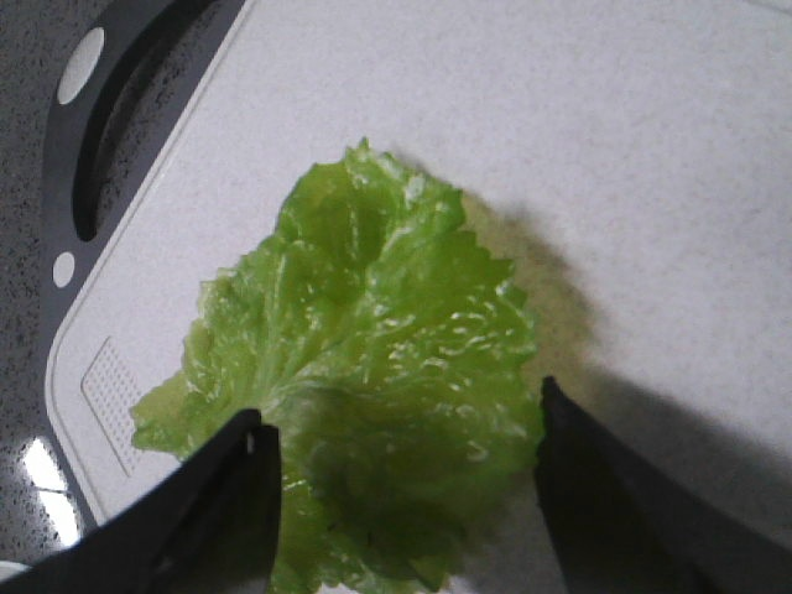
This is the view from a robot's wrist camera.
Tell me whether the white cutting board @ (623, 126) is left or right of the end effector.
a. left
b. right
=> b
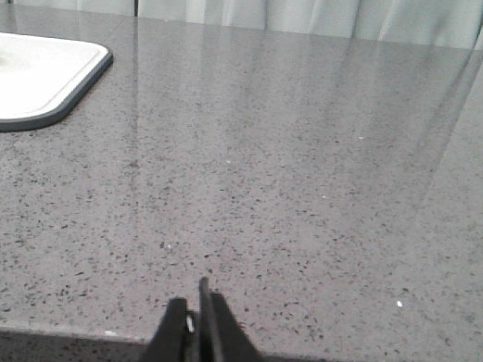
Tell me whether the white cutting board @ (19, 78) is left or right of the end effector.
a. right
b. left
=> b
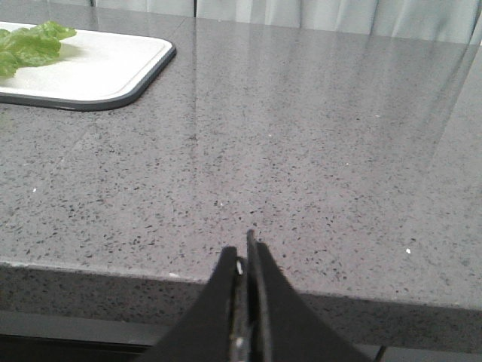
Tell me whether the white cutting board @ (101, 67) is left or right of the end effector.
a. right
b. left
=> b
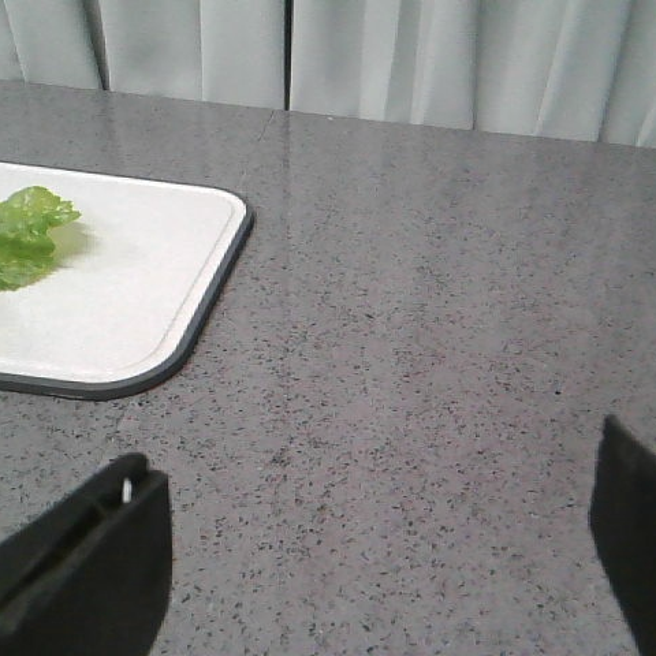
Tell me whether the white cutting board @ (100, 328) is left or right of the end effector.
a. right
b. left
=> b
